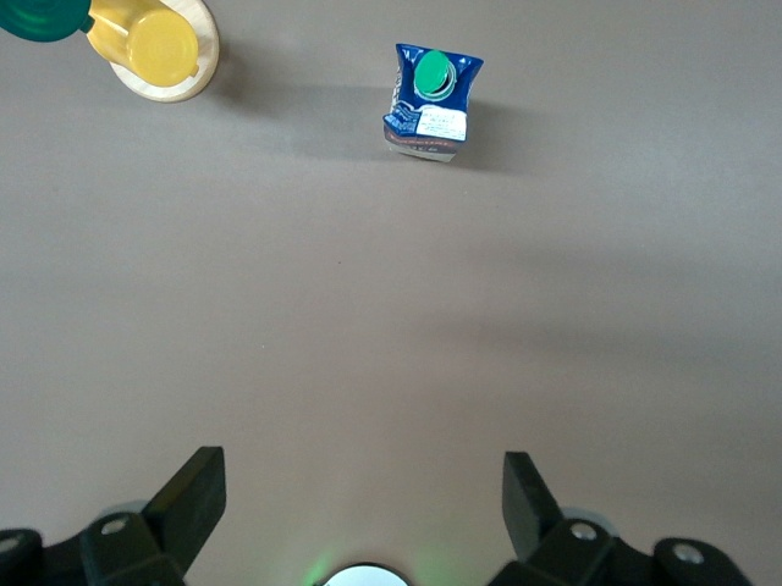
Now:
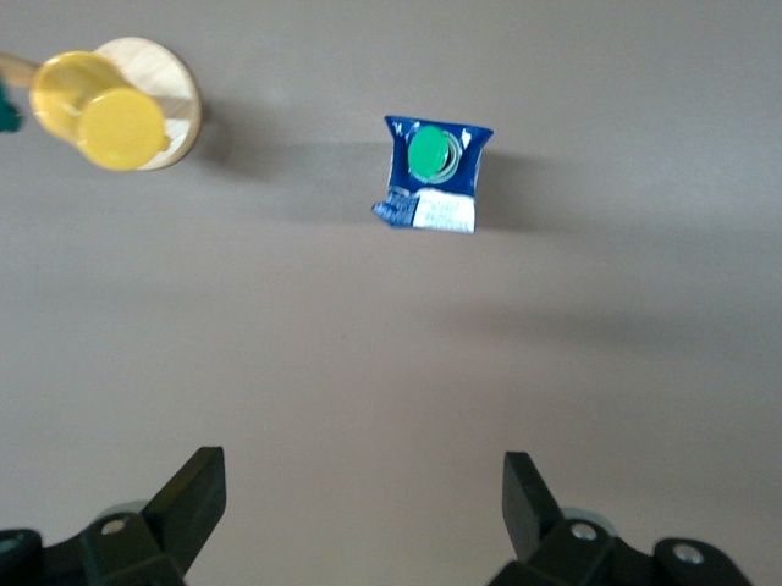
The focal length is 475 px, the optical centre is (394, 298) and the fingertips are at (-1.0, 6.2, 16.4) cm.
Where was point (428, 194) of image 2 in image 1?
[429, 109]
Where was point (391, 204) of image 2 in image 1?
[399, 115]
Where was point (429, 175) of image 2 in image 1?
[431, 93]
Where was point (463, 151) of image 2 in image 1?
[458, 77]
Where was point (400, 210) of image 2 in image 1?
[406, 121]
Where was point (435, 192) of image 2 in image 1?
[435, 107]
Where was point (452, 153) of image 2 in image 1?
[450, 75]
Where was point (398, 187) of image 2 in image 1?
[405, 102]
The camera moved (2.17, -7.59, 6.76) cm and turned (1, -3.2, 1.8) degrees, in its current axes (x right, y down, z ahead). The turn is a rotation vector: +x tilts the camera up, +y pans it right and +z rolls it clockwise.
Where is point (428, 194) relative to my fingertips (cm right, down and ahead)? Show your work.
Same point in image 1: (429, 109)
Lens distortion: small
Corrected for the turn = (429, 109) rotated by (-1, 3.2, -1.8) degrees = (450, 116)
Parallax in y = 116 - 194 = -78 px
Pixels from centre = 116 - 298 = -182 px
Depth = (focal length · move down - pixels from centre · move ahead) / parallax = (475 · (-7.59) - (-182) · 6.76) / (-78) = (-3605.25 - (-1230.32)) / (-78) = -2374.93 / (-78) = 30.4 cm
Right of the camera = (x - centre x) · depth / focal length = (428 - 394) · 30.4 / 475 = 2.2 cm
Down from the camera = (y - centre y) · depth / focal length = (194 - 298) · 30.4 / 475 = -6.7 cm
Offset = (right, down, depth) - fingertips = (2.2, -6.7, 30.4) - (-1.0, 6.2, 16.4) = (3.2, -12.9, 14.0) cm
If I closed now, would that point be between the fingertips? no
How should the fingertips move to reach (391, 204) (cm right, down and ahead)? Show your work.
Same point in image 1: (399, 115)
Lens distortion: small
Corrected for the turn = (399, 115) rotated by (-1, 3.2, -1.8) degrees = (420, 124)
Parallax in y = 124 - 204 = -80 px
Pixels from centre = 124 - 298 = -174 px
Depth = (focal length · move down - pixels from centre · move ahead) / parallax = (475 · (-7.59) - (-174) · 6.76) / (-80) = (-3605.25 - (-1176.24)) / (-80) = -2429.01 / (-80) = 30.4 cm
Right of the camera = (x - centre x) · depth / focal length = (391 - 394) · 30.4 / 475 = -0.2 cm
Down from the camera = (y - centre y) · depth / focal length = (204 - 298) · 30.4 / 475 = -6.0 cm
Offset = (right, down, depth) - fingertips = (-0.2, -6.0, 30.4) - (-1.0, 6.2, 16.4) = (0.8, -12.2, 14.0) cm
If I closed now, would that point be between the fingertips? no
